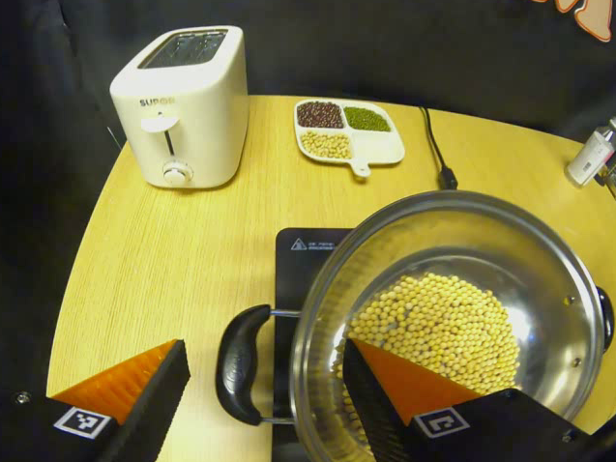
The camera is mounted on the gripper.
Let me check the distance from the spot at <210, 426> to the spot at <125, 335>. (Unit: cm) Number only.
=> 12.5
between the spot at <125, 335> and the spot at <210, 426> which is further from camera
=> spot at <125, 335>
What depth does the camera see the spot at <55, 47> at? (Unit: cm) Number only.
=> 27.5
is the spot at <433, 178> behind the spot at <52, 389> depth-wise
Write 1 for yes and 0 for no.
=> 1
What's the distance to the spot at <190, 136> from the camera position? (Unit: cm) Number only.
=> 27.3
